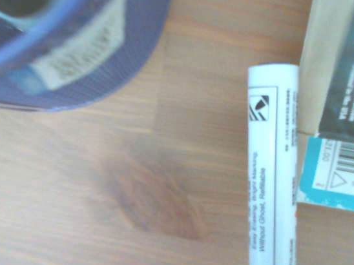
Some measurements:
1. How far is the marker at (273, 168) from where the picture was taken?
Roughly 12.7 cm.
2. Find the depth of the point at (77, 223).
It's 18.4 cm away.
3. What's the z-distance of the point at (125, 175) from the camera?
Roughly 18.2 cm from the viewpoint.
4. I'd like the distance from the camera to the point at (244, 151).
The point at (244, 151) sits about 18.4 cm away.
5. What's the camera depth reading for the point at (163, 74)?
17.7 cm or so.
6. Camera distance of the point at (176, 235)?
About 18.7 cm from the camera.
